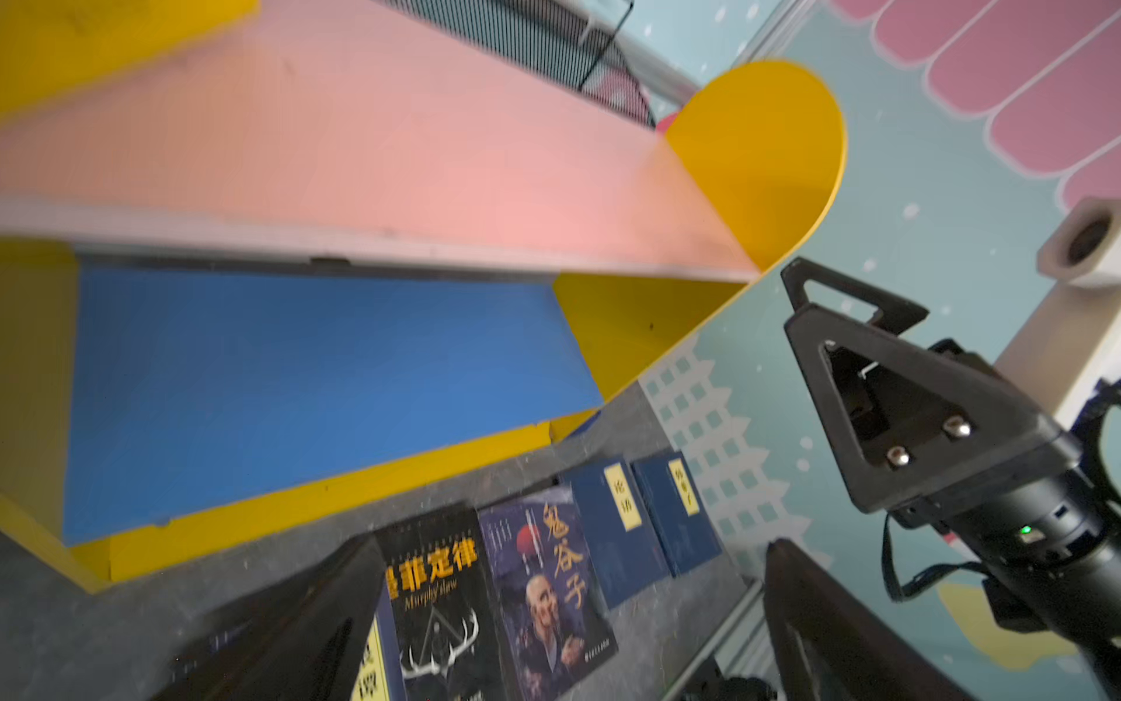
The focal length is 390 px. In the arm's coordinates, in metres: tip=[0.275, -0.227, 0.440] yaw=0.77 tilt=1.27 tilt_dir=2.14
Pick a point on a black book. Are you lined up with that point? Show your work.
Black book: at (438, 571)
Where the gripper would land, going straight down: (512, 587)
Error right in the image ≈ 0.090 m (as if seen from straight overhead; perspective puts the point's pixel left of the landing spot)
Error up in the image ≈ 0.096 m
Image right, in the arm's axes = (cos(yaw), sin(yaw)) = (cos(0.77), sin(0.77)) = (0.718, 0.696)
Image up, in the arm's axes = (-sin(yaw), cos(yaw)) = (-0.696, 0.718)
Move = error right · image right + error up · image up = 0.090 · (0.718, 0.696) + 0.096 · (-0.696, 0.718) = (-0.002, 0.132) m
Goal = tip + move = (0.275, -0.227) + (-0.002, 0.132) = (0.273, -0.095) m
Length of the move = √((-0.002)² + 0.132²) = 0.132 m
Lined up (within 0.02 m)? 0.132 ≥ 0.02, so no
